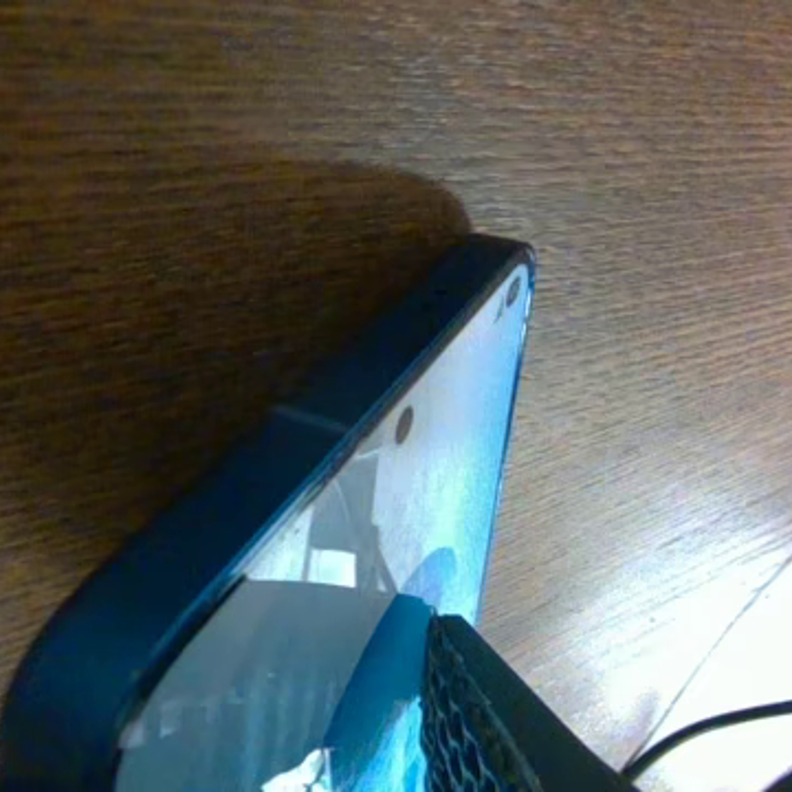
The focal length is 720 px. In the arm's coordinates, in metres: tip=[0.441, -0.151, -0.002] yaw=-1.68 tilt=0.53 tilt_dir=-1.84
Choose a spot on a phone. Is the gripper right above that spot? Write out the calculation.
Phone: pixel (199, 641)
Where the gripper would land: (317, 650)
Error right in the picture: about -0.020 m
Error up in the picture: about 0.027 m
Picture right, in the arm's axes = (cos(yaw), sin(yaw)) = (cos(-1.68), sin(-1.68)) = (-0.109, -0.994)
Picture up, in the arm's axes = (-sin(yaw), cos(yaw)) = (0.994, -0.109)
Move = error right * picture right + error up * picture up = -0.020 * (-0.109, -0.994) + 0.027 * (0.994, -0.109) = (0.029, 0.017) m
Goal = tip + move = (0.441, -0.151) + (0.029, 0.017) = (0.470, -0.134) m
Distance to move = sqrt(0.029^2 + 0.017^2) = 0.034 m
Lined up (within 0.02 m)? 0.034 >= 0.02, so no
